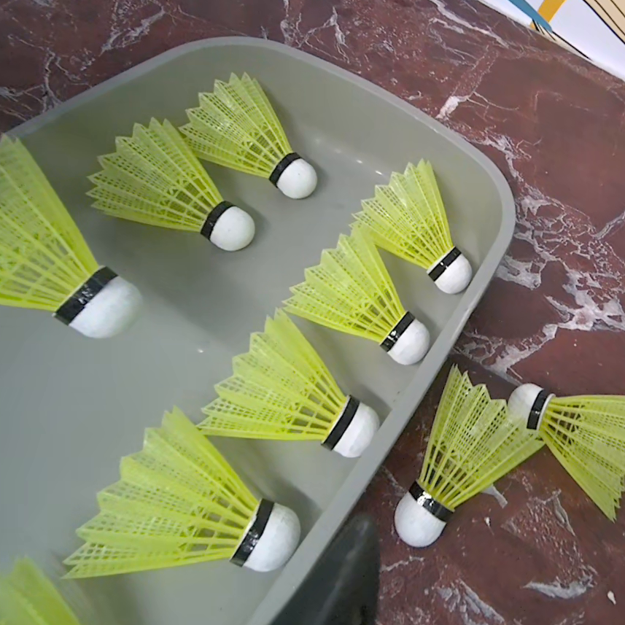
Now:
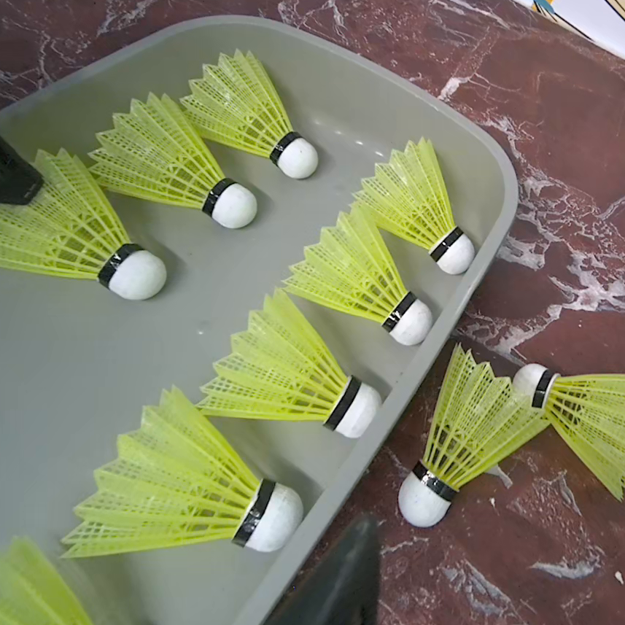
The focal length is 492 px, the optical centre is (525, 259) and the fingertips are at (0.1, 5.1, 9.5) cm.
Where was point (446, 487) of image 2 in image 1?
[442, 508]
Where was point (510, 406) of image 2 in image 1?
[505, 428]
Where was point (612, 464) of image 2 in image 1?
[606, 484]
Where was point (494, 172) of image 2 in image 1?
[492, 193]
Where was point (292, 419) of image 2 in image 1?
[291, 439]
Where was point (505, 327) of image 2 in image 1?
[502, 346]
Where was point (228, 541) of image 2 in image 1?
[227, 561]
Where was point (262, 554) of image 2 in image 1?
[260, 574]
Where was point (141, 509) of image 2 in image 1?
[142, 530]
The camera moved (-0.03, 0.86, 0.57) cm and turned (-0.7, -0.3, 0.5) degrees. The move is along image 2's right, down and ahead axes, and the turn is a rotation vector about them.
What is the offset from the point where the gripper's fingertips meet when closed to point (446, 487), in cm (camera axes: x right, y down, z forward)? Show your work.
Match in image 1: (442, 508)
Lens distortion: small, but non-square pixels can throw off triangulation
Depth by eye ≈ 24.0 cm
Right of the camera ≈ -3.8 cm
Down from the camera ≈ 10.4 cm
From the fingertips = (right, down, depth) − fingertips = (-3.8, 10.4, 24.0) − (0.1, 5.1, 9.5) = (-3.9, 5.3, 14.5) cm
If I closed now, would that point be between the fingertips? no
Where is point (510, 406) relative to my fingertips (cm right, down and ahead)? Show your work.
Match in image 1: (505, 428)
Lens distortion: small, but non-square pixels can throw off triangulation
Depth by eye ≈ 24.1 cm
Right of the camera ≈ -0.8 cm
Down from the camera ≈ 6.7 cm
From the fingertips = (right, down, depth) − fingertips = (-0.8, 6.7, 24.1) − (0.1, 5.1, 9.5) = (-0.9, 1.6, 14.6) cm
If I closed now, would that point be between the fingertips? no
